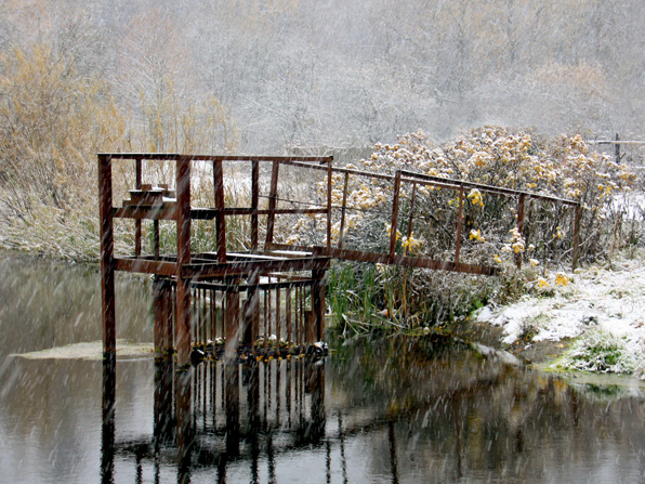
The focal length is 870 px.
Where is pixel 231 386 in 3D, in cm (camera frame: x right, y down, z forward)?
(-101, 159, 964)

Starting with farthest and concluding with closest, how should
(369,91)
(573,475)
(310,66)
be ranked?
(310,66)
(369,91)
(573,475)

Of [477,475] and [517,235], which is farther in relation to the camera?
[517,235]

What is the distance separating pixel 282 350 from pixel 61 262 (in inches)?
471

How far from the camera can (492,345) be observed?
11.5 m

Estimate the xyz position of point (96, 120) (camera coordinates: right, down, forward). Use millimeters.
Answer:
(-5158, -2773, 20233)

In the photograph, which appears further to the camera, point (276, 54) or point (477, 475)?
point (276, 54)

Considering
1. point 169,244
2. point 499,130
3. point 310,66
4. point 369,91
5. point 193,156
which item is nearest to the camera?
point 193,156

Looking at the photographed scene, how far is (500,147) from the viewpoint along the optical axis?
1312cm

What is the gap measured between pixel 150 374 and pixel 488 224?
233 inches

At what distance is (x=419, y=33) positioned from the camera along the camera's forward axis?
1931 inches

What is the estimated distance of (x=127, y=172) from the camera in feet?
61.3

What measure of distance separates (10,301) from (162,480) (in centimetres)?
970

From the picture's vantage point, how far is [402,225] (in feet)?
44.1

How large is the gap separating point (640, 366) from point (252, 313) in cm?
458

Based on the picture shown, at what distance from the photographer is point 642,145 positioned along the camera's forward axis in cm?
2967

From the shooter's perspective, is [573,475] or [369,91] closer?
[573,475]

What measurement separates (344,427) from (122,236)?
11.7 m

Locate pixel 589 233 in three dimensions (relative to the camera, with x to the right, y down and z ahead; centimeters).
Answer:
(433, -14, 1397)

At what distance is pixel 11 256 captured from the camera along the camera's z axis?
72.9 feet

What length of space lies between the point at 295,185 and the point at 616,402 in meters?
12.7

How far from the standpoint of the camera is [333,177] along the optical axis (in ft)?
48.4

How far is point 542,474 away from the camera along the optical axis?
6.76m
